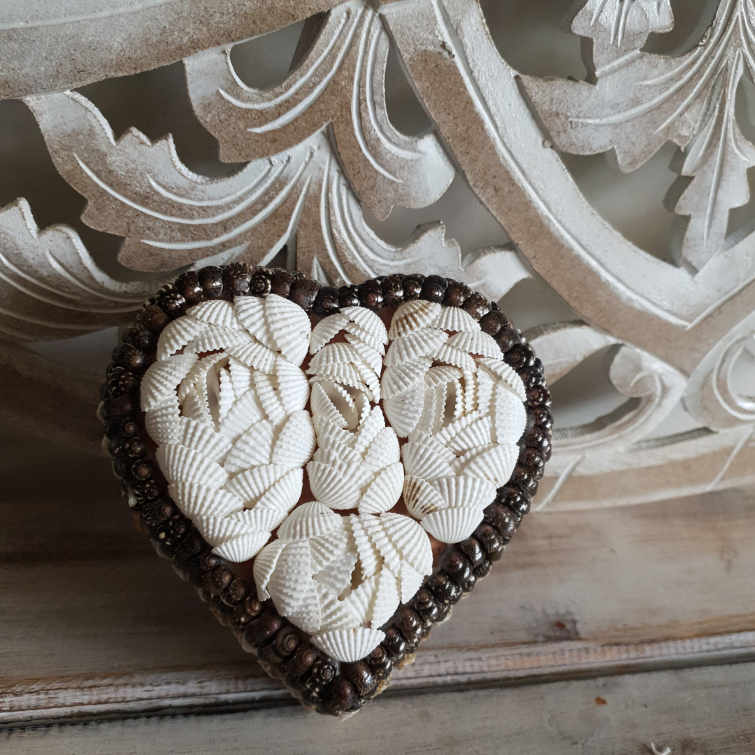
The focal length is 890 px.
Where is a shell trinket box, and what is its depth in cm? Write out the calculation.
Pixel: (326, 460)
Edges: (126, 331), (489, 565)
Apparent size = sqrt((489 - 126)^2 + (565 - 331)^2) = 432 px
Physical size ≈ 10.7 cm
Depth = focal length * physical size / apparent size = 890 * 10.7 / 432 = 22.0 cm
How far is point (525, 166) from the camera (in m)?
0.258
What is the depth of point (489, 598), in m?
0.284
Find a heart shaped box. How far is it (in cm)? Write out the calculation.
Pixel: (238, 579)
Edges: (173, 285), (426, 636)
Apparent size = sqrt((426 - 173)^2 + (636 - 285)^2) = 433 px
Physical size ≈ 10.7 cm
Depth = focal length * physical size / apparent size = 890 * 10.7 / 433 = 22.0 cm
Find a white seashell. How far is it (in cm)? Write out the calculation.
Pixel: (348, 643)
Edges: (313, 644), (382, 641)
Apparent size = sqrt((382 - 313)^2 + (644 - 641)^2) = 69 px
Physical size ≈ 1.6 cm
Depth = focal length * physical size / apparent size = 890 * 1.6 / 69 = 20.6 cm
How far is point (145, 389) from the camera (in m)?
0.216
